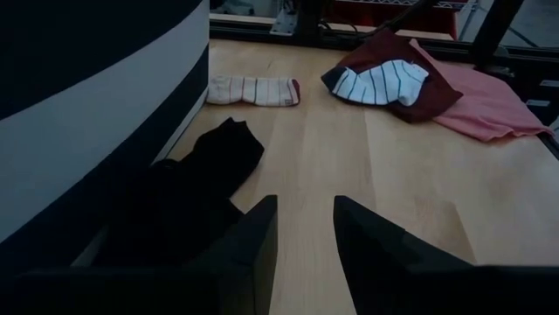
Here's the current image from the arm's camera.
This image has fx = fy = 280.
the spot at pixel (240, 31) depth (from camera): 621 millimetres
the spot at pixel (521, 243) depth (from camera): 268 millimetres
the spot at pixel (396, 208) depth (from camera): 293 millimetres
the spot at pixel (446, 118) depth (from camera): 413 millimetres
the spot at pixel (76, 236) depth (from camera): 212 millimetres
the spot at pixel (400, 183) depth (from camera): 320 millimetres
